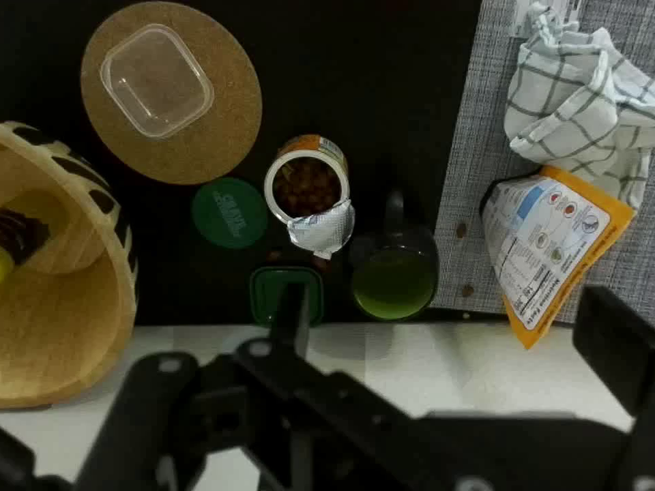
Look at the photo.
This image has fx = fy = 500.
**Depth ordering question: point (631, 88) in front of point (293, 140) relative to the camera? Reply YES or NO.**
YES

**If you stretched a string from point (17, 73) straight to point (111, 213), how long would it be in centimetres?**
approx. 21.4 centimeters

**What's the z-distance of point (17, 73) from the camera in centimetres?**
approx. 52.4 centimeters

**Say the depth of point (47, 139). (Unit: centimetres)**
approx. 43.7 centimeters

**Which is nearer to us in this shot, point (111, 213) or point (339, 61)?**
point (111, 213)

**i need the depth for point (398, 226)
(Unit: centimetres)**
approx. 49.3 centimeters

